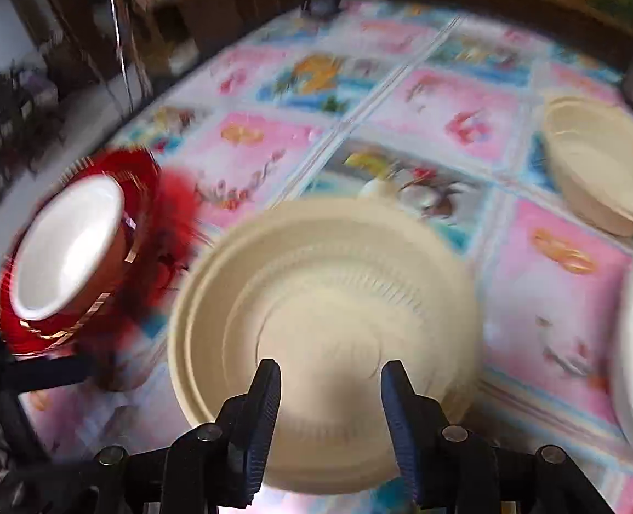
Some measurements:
distance from camera to the spot at x=564, y=73? Tell me briefly. 12.2 inches from the camera.
How far from the spot at x=492, y=390 is the spot at x=320, y=135? Tell me briefly. Somewhere around 9.5 inches.
Is the spot at x=482, y=135 further away from the camera than the spot at x=492, y=390? Write 1 for yes and 0 for no. 1
Let me know the depth of the spot at x=320, y=135. Tell me briefly. Somewhere near 11.3 inches.
